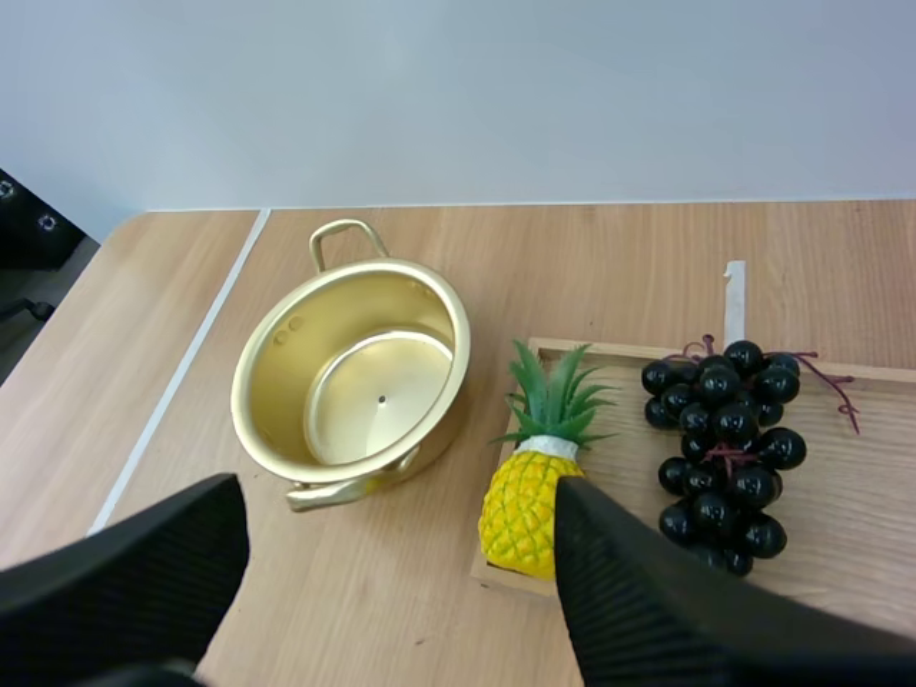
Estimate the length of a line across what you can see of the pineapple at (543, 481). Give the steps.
Actual size ~ 12.4 cm
Edge pixels: (525, 572), (569, 352)
Apparent size = sqrt((569 - 525)**2 + (572 - 352)**2) = 224 px
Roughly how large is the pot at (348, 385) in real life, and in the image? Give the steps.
Actual size ~ 15.9 cm
Edge pixels: (293, 481), (424, 268)
Apparent size = sqrt((424 - 293)**2 + (481 - 268)**2) = 250 px
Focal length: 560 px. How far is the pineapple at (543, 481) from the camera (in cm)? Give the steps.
Distance from the camera = focal length * actual size / apparent size = 560 * 12.4 / 224 = 31.0 cm
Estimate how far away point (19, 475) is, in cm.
48.5
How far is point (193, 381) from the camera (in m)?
0.486
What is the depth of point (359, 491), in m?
0.287
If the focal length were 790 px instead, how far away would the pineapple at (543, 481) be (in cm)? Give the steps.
Distance from the camera = focal length * actual size / apparent size = 790 * 12.4 / 224 = 43.7 cm
